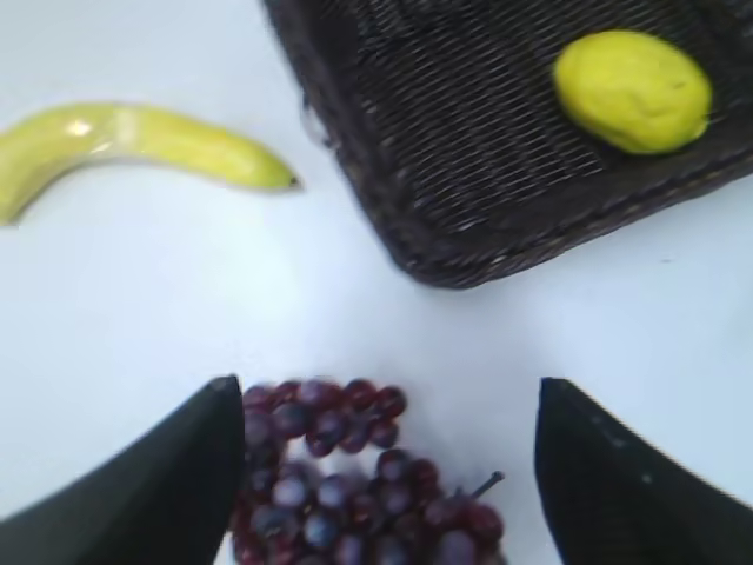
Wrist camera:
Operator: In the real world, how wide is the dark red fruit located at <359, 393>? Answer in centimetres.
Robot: It measures about 1.8 cm.
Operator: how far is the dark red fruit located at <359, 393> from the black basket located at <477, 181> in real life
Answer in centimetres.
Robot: About 14.2 cm, straight-line.
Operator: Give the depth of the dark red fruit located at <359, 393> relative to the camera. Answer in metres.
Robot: About 0.325 m.
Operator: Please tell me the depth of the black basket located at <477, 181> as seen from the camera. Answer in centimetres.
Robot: Estimated at 34.6 cm.
